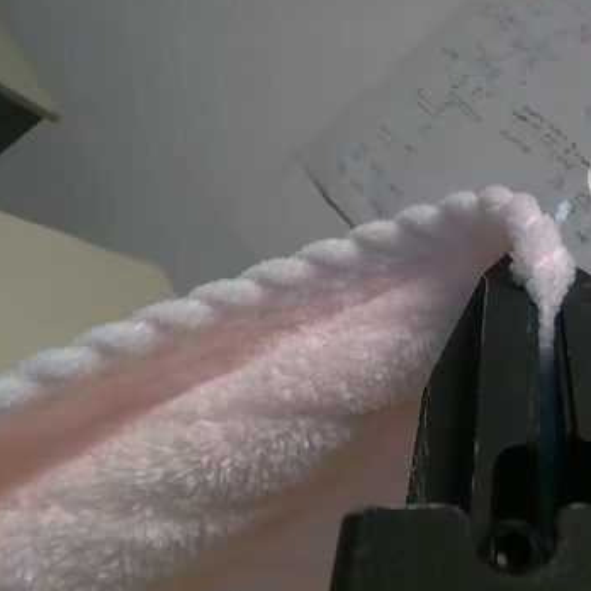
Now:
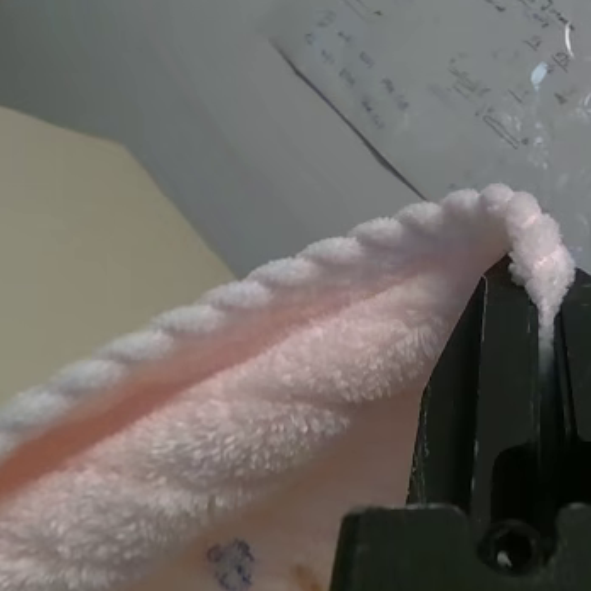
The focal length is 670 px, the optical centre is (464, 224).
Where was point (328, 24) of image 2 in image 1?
[362, 156]
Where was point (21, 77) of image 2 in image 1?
[67, 191]
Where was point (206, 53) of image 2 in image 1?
[243, 178]
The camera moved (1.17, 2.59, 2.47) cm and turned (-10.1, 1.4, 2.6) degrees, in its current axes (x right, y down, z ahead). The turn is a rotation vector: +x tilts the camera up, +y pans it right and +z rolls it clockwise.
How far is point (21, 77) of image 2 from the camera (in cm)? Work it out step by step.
Same point in image 1: (67, 191)
Lens distortion: too large to triangulate
Depth ~ 148.0 cm
